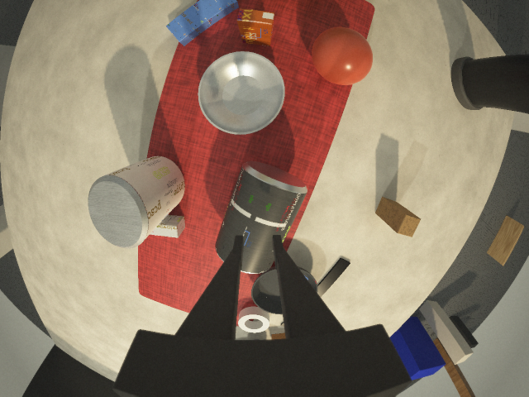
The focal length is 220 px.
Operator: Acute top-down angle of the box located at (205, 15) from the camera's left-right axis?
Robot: 37 deg
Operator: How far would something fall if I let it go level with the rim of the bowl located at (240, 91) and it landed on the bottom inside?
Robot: 26 mm
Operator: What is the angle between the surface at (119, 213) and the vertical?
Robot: 90 deg
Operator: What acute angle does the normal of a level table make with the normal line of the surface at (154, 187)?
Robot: 90 deg
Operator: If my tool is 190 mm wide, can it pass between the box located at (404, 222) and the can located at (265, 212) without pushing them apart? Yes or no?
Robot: No
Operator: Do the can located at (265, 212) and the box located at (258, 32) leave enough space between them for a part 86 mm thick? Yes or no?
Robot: Yes
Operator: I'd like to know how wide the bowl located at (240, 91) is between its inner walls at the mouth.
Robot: 87 mm
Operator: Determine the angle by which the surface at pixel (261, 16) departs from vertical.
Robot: 90 deg
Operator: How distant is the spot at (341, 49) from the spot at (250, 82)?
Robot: 109 mm
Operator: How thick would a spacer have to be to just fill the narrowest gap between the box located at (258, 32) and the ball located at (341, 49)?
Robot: 45 mm
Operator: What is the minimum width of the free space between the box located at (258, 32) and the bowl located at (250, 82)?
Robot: 21 mm
